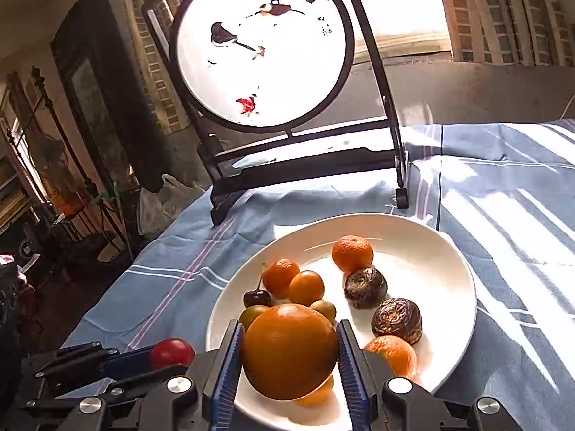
Assuming x increases rightward, does the red tomato @ (x=166, y=352) have a larger x-coordinate than the image's centre pixel?
A) no
B) yes
A
Which way would a fan aimed from the dark fruit @ (x=363, y=286) at the red tomato @ (x=166, y=352) push the air, left or right as seen by the camera?
A) right
B) left
B
If you scatter-plot the objects' pixel coordinates on matplotlib's default y-up axes without inverting them, which of the dark fruit @ (x=363, y=286) or the red tomato @ (x=166, y=352) is plotted higher?
A) the dark fruit
B) the red tomato
B
If this photo were turned upside down, which would then appear lower in it: the dark fruit @ (x=363, y=286) or the red tomato @ (x=166, y=352)?
A) the dark fruit
B) the red tomato
A
If the red tomato @ (x=166, y=352) and the dark fruit @ (x=363, y=286) swapped places, would the red tomato @ (x=166, y=352) end up farther from the camera than it is now?
A) yes
B) no
A
